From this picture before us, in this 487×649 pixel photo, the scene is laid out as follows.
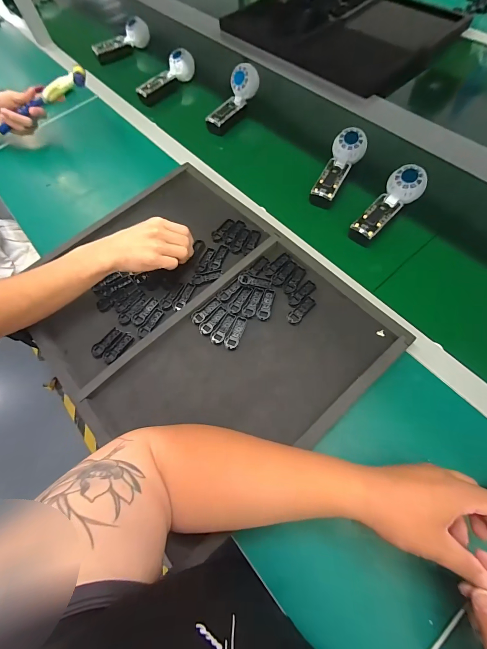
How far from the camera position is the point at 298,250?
511 mm

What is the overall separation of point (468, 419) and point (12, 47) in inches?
65.39

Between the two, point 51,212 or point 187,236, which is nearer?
point 187,236

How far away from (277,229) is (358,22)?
0.79 m

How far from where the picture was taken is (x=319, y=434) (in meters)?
0.39

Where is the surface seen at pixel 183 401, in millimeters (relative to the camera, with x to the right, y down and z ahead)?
(-89, 113, 432)

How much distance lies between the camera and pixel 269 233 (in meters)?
0.53

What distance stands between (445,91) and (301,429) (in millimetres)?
1521

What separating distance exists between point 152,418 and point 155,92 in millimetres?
817

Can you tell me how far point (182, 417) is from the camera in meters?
0.42

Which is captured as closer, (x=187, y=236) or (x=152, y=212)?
(x=187, y=236)

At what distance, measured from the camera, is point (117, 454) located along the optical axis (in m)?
0.29

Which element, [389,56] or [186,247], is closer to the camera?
[186,247]

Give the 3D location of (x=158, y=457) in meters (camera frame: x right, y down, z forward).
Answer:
(-0.090, 0.141, 0.311)

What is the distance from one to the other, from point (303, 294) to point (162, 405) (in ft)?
0.92

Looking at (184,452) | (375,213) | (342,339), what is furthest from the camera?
(375,213)

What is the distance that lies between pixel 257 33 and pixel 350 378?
3.376 ft

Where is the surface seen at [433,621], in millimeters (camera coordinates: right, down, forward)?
(206, 322, 318)

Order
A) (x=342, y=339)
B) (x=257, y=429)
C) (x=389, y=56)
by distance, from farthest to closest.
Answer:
(x=389, y=56), (x=342, y=339), (x=257, y=429)

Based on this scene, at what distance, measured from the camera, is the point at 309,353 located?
438mm

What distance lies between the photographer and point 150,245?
442 mm

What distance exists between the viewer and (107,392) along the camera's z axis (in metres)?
0.44

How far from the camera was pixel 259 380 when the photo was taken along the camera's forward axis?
16.73 inches
